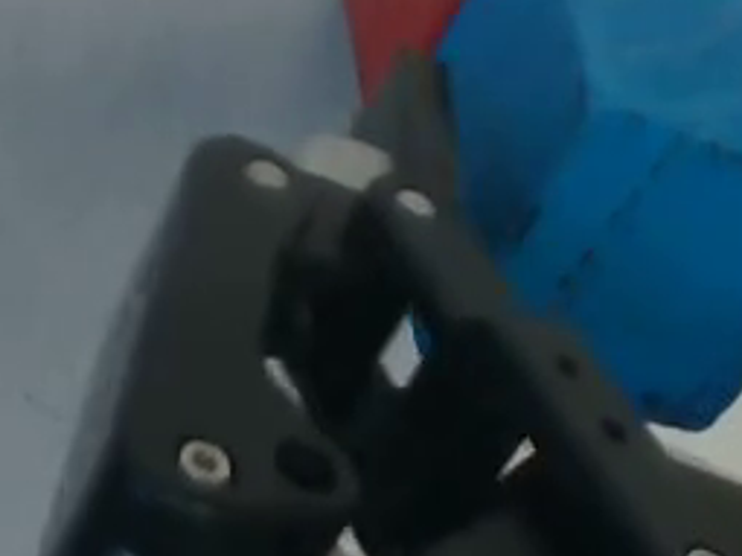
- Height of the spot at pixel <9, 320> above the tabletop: 0.0 inches.
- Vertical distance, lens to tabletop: 10.7 inches.
